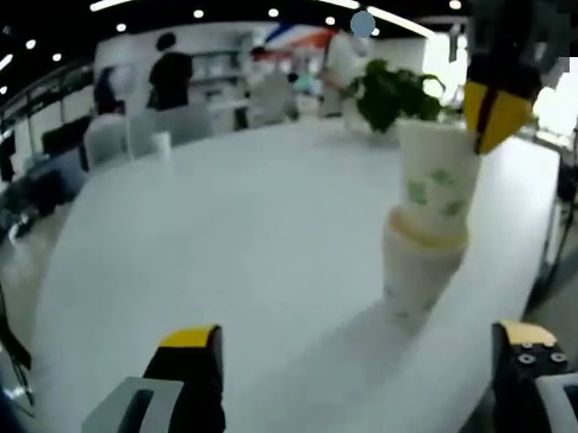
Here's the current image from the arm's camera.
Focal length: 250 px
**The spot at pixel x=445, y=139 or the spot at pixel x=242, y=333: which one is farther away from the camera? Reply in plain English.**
The spot at pixel x=242, y=333, it's more distant.

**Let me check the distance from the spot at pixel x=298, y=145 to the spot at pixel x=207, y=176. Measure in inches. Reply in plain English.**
It's about 13.5 inches.

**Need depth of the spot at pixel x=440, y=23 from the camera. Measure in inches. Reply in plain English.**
It's 140.3 inches away.

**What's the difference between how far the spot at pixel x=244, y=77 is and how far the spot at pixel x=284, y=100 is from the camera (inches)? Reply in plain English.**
92.1 inches more distance.

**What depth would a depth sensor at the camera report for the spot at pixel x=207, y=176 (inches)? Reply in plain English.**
24.9 inches from the camera.

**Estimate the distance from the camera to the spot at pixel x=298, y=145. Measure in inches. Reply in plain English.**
It's roughly 32.9 inches from the lens.

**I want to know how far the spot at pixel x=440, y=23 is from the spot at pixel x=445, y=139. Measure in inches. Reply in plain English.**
About 241.9 inches.

